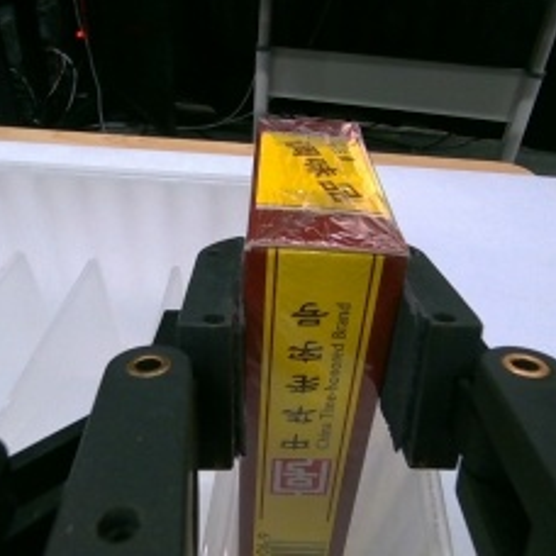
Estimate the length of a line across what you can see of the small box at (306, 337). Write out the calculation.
Physical size ~ 2.2 cm
Edge pixels: (248, 337), (389, 339)
Size in pixels = sqrt((389 - 248)**2 + (339 - 337)**2) = 141 px
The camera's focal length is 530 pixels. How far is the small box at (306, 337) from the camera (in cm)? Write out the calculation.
Depth = focal length * physical size / size in pixels = 530 * 2.2 / 141 = 8.3 cm
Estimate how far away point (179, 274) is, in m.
0.180
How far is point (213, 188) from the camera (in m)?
0.167
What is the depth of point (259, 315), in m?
0.079
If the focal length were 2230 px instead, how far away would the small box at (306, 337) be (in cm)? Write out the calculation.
Depth = focal length * physical size / size in pixels = 2230 * 2.2 / 141 = 34.8 cm
